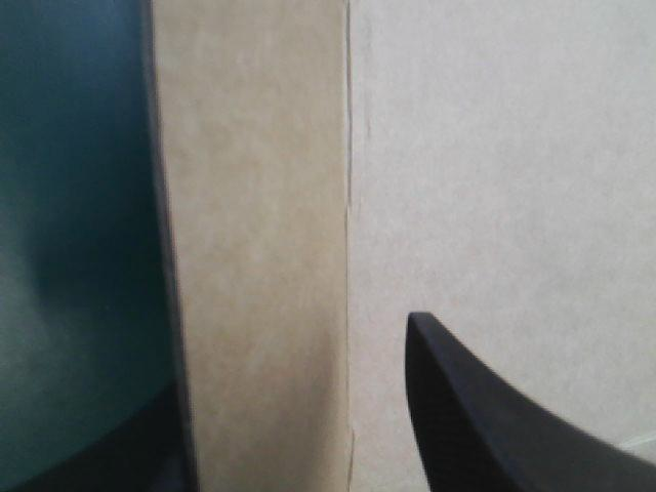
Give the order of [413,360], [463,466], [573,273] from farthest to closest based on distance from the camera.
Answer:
[573,273], [413,360], [463,466]

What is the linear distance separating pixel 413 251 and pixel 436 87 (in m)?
0.06

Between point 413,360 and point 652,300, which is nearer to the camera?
point 413,360

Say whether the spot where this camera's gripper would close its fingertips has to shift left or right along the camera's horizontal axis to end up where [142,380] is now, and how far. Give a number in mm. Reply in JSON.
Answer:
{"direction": "left", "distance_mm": 57}

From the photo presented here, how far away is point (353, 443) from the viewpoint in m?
0.19

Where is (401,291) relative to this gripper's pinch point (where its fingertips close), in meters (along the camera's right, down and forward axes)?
(0.026, -0.006, 0.061)

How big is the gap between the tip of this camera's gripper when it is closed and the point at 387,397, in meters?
0.08

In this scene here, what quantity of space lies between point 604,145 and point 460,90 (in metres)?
0.07

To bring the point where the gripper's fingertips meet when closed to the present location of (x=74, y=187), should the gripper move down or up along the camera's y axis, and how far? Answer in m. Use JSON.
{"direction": "up", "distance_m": 0.041}

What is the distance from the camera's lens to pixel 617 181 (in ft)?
0.68

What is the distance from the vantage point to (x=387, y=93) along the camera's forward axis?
0.17 metres

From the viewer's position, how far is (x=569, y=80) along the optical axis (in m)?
0.19

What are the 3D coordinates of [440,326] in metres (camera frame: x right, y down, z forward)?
(0.025, 0.022, 0.107)

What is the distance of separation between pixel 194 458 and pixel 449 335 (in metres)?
0.06

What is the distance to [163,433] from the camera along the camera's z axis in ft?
0.24

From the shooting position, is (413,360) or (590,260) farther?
(590,260)

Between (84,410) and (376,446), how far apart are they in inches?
4.00

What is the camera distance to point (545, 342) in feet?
0.68

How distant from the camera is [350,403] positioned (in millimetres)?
182

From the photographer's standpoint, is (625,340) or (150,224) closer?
(150,224)

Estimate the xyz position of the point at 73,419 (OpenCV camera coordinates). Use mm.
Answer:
(-74, 59, 151)

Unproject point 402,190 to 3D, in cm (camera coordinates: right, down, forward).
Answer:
(2.7, -1.1, 17.3)

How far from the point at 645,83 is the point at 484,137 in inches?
3.01

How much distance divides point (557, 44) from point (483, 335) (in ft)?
0.36

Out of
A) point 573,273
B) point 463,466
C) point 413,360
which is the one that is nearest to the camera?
point 463,466

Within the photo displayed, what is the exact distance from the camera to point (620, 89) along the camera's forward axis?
0.20 metres

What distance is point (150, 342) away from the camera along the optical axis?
0.508 ft
